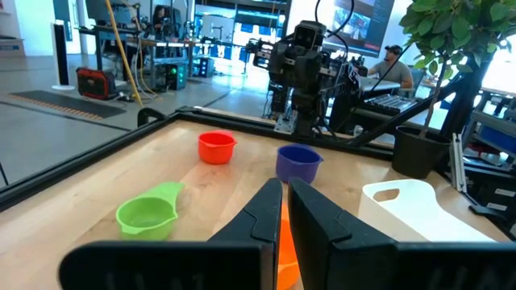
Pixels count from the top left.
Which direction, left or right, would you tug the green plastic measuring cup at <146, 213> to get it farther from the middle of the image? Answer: left
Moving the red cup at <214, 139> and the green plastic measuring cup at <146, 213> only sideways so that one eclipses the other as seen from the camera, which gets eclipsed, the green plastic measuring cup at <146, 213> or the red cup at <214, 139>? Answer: the red cup
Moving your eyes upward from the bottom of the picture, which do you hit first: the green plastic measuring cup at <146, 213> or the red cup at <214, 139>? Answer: the green plastic measuring cup
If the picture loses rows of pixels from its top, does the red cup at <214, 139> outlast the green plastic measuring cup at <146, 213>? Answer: no
